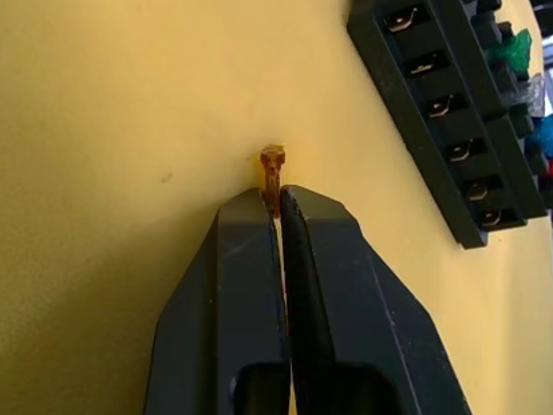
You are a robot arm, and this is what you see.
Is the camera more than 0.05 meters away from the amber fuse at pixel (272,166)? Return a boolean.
True
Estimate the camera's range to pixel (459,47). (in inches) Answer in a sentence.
The depth of pixel (459,47) is 5.8 inches.
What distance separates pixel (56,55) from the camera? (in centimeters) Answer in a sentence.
Pixel (56,55) has a depth from the camera of 7.1 centimeters.
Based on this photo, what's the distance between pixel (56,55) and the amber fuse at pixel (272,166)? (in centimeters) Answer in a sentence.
Measured in 3D, the distance from pixel (56,55) to the amber fuse at pixel (272,166) is 4.5 centimeters.
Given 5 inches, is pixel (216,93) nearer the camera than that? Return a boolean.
True
